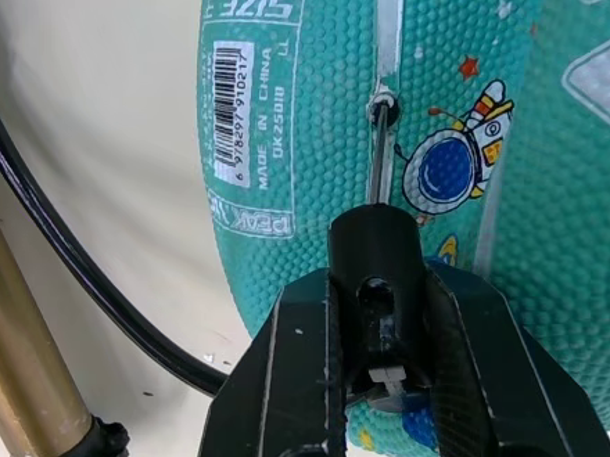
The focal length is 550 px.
farther one between the spot at pixel (551, 399) and the spot at pixel (483, 164) - The spot at pixel (483, 164)
distance camera to the spot at pixel (355, 57) - 10.3cm
the spot at pixel (294, 28) depth estimate - 10.5cm
lens-to-spot at pixel (325, 79) distance - 10.5cm
